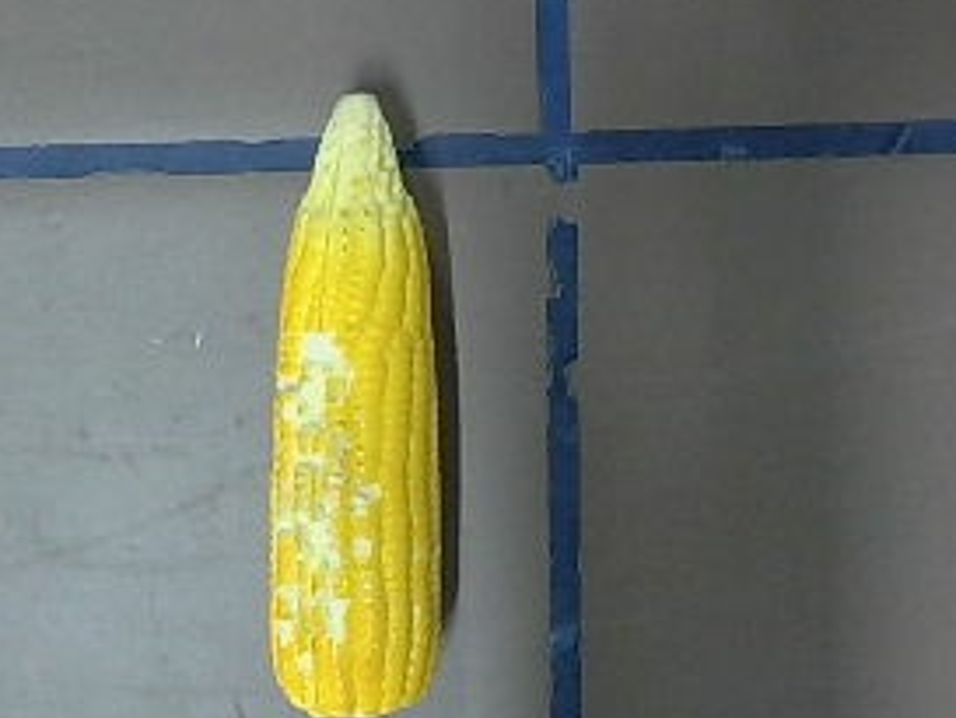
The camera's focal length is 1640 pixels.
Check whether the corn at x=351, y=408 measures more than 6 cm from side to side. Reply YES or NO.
NO
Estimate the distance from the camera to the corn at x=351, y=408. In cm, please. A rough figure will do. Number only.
46
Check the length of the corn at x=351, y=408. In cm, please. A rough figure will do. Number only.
18
